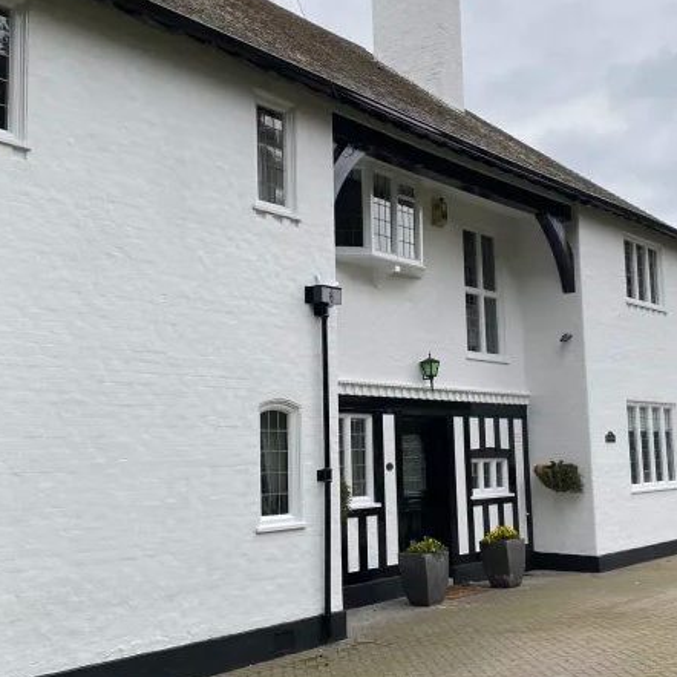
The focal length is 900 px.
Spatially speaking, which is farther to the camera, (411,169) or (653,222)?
(653,222)

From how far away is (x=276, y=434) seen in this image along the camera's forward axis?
9.45 meters

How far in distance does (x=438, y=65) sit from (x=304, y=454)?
31.5 ft

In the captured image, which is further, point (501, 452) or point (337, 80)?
point (501, 452)

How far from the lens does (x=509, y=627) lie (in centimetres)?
1007

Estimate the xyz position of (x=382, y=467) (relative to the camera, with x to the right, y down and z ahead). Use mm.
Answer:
(584, 1730, 12076)

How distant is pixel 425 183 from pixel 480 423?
152 inches

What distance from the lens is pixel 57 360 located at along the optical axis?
7.26m

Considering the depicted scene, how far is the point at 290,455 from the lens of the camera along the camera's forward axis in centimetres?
951

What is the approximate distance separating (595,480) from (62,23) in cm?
1046

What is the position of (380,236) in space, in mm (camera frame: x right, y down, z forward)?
(568, -1373, 12208)

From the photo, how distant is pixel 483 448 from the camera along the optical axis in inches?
557

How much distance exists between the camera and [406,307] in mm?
12859

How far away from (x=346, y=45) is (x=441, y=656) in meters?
11.7

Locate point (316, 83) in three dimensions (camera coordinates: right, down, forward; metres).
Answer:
(-0.24, -2.74, 9.73)

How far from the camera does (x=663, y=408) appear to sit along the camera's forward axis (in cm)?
1685

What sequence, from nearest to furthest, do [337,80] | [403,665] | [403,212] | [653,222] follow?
[403,665], [337,80], [403,212], [653,222]

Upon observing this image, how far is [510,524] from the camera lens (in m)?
14.5

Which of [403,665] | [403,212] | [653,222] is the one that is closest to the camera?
[403,665]

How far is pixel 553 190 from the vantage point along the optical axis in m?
14.1

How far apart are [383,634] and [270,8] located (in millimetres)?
9861

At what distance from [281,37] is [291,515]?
6.42 meters

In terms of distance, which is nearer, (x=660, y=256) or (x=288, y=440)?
(x=288, y=440)
